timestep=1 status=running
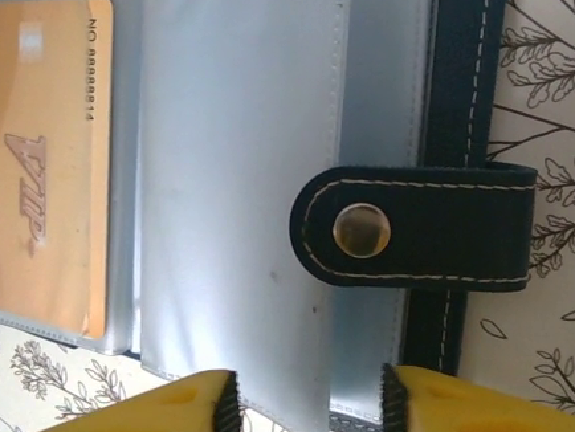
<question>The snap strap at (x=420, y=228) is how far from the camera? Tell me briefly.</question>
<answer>Around 84 millimetres.</answer>
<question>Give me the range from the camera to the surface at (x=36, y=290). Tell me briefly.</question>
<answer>Somewhere near 145 millimetres.</answer>
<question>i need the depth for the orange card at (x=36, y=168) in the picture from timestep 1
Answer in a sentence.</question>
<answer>It's roughly 139 millimetres from the lens.</answer>
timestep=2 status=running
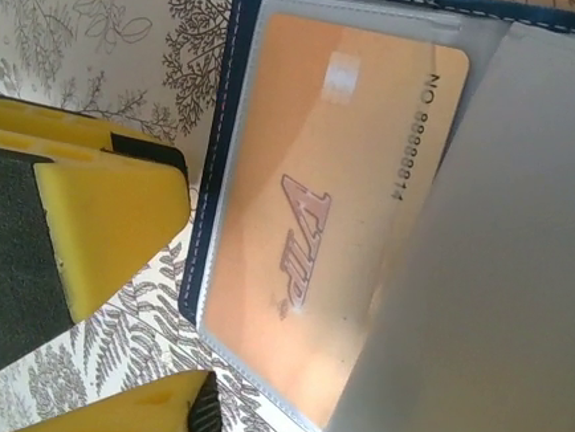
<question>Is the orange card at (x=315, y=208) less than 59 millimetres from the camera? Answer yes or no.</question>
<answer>no</answer>
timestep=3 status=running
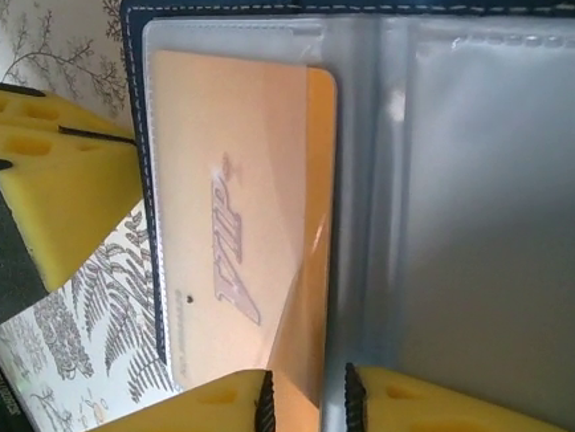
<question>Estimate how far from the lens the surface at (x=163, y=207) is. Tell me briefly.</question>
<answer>Roughly 130 millimetres from the viewpoint.</answer>
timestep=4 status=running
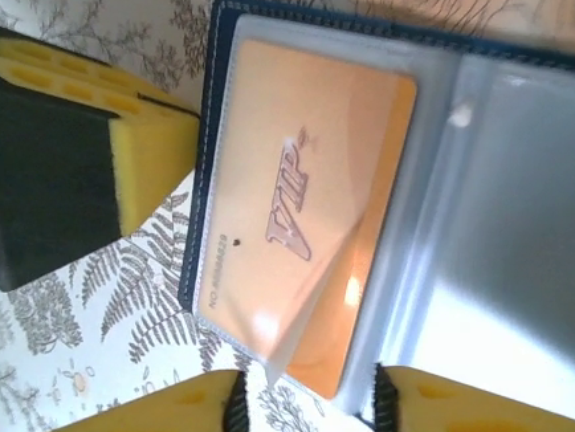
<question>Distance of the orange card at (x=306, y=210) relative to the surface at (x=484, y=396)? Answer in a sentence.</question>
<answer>That's roughly 69 millimetres.</answer>
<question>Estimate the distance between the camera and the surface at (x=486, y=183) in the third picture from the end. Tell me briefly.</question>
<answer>85 millimetres.</answer>
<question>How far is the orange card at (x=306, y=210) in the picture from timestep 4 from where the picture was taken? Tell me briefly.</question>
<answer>Maybe 134 millimetres.</answer>
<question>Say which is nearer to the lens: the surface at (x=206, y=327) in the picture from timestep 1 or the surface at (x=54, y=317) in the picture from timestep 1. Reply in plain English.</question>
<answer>The surface at (x=206, y=327) in the picture from timestep 1, I think.</answer>
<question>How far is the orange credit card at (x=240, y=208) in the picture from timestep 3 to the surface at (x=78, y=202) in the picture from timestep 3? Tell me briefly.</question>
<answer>Somewhere around 48 millimetres.</answer>
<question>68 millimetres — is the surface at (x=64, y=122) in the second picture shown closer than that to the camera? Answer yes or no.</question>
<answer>no</answer>
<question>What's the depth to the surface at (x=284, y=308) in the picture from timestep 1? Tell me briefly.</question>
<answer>102 millimetres from the camera.</answer>
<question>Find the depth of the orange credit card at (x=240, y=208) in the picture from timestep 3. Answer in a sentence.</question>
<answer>It's about 106 millimetres away.</answer>
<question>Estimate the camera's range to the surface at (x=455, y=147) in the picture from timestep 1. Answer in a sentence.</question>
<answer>It's about 99 millimetres away.</answer>
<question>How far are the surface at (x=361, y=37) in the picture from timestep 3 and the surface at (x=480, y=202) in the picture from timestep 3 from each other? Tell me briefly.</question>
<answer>About 30 millimetres, straight-line.</answer>
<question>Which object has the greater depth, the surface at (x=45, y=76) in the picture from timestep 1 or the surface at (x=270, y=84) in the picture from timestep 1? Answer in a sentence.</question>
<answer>I'd go with the surface at (x=45, y=76) in the picture from timestep 1.</answer>
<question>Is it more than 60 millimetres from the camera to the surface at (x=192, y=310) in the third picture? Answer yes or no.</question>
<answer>yes</answer>
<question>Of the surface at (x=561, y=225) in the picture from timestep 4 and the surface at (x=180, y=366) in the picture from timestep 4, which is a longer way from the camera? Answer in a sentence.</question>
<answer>The surface at (x=180, y=366) in the picture from timestep 4 is deeper.</answer>
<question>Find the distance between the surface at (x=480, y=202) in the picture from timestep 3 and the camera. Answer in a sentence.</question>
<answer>It's 71 millimetres away.</answer>
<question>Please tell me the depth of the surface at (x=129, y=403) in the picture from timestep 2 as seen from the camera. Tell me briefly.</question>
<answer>77 millimetres.</answer>
